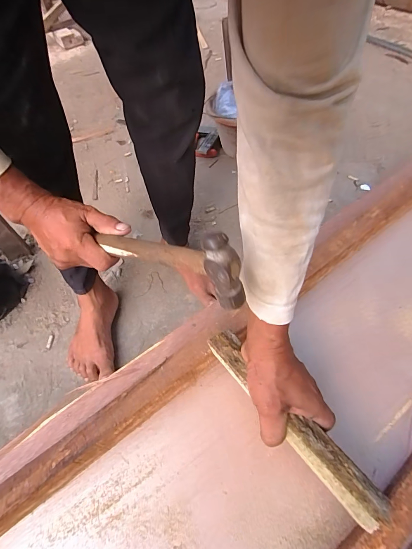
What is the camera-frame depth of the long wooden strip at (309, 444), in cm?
35.0
